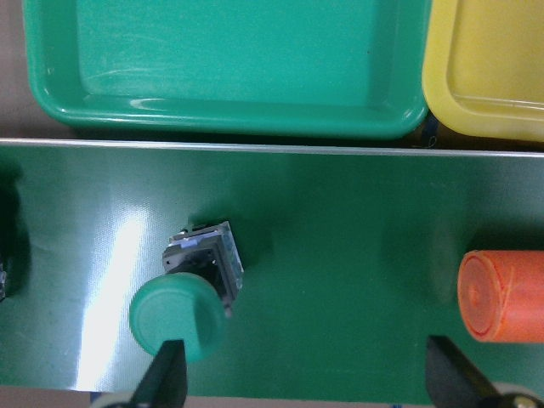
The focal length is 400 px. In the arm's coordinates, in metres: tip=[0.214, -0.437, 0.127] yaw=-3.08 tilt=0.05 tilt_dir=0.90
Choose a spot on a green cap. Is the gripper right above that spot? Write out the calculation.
Green cap: pixel (176, 306)
Where the gripper would land: (298, 289)
Offset right in the picture ≈ -0.048 m
Offset up in the picture ≈ 0.022 m (measured in the arm's xy plane; from this camera angle, the point appears below the landing spot)
Picture right, in the arm's axes = (cos(yaw), sin(yaw)) = (cos(-3.08), sin(-3.08)) = (-0.998, -0.062)
Picture up, in the arm's axes = (-sin(yaw), cos(yaw)) = (0.062, -0.998)
Move = offset right * picture right + offset up * picture up = -0.048 * (-0.998, -0.062) + 0.022 * (0.062, -0.998) = (0.049, -0.019) m
New position = tip + move = (0.214, -0.437) + (0.049, -0.019) = (0.263, -0.456) m
Distance to move = sqrt(0.049^2 + (-0.019)^2) = 0.053 m
Lined up (within 0.02 m)? 0.053 >= 0.02, so no
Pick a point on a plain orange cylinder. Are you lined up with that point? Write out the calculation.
Plain orange cylinder: pixel (499, 282)
Where the gripper would land: (298, 289)
Offset right in the picture ≈ 0.093 m
Offset up in the picture ≈ 0.015 m
Picture right, in the arm's axes = (cos(yaw), sin(yaw)) = (cos(-3.08), sin(-3.08)) = (-0.998, -0.062)
Picture up, in the arm's axes = (-sin(yaw), cos(yaw)) = (0.062, -0.998)
Move = offset right * picture right + offset up * picture up = 0.093 * (-0.998, -0.062) + 0.015 * (0.062, -0.998) = (-0.092, -0.021) m
New position = tip + move = (0.214, -0.437) + (-0.092, -0.021) = (0.122, -0.458) m
Distance to move = sqrt((-0.092)^2 + (-0.021)^2) = 0.094 m
Lined up (within 0.02 m)? 0.094 >= 0.02, so no
